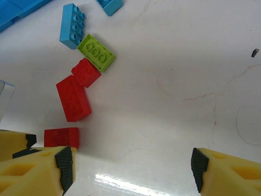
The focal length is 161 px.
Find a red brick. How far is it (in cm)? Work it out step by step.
Pixel: (60, 137)
Edges: (44, 138), (79, 138)
Span in the image = 79 - 44 = 35 px
True span: about 5.2 cm
Distance from the camera = focal length * true span / span in the image = 161 * 5.2 / 35 = 23.9 cm
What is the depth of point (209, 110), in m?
0.191
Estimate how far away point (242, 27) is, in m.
0.194
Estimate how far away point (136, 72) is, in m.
0.230
